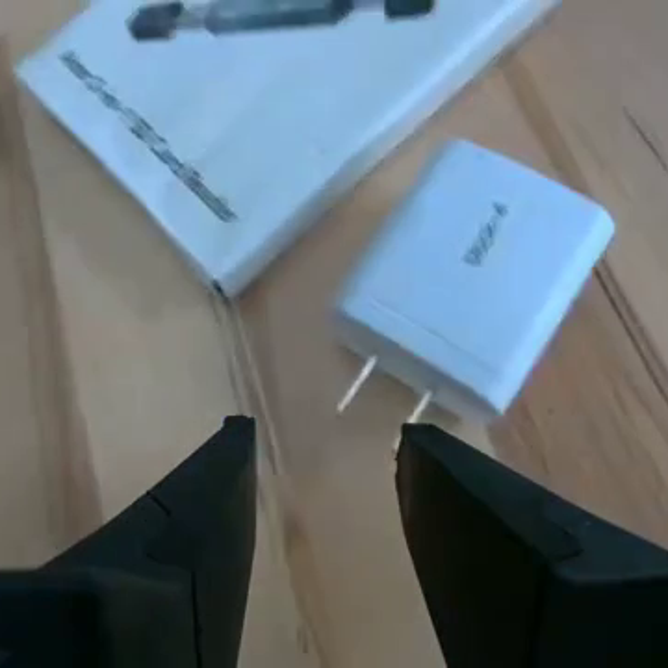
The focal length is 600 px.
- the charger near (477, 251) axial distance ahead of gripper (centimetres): 1.6
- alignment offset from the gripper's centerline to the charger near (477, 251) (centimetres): 2.7 right / 3.1 up
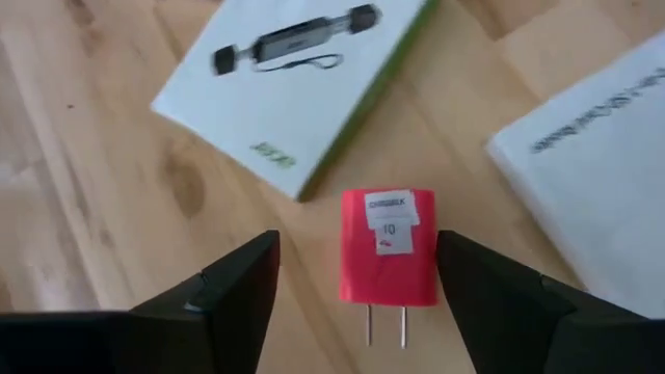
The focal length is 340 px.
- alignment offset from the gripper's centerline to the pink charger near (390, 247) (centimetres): 0.8 right / 0.1 up
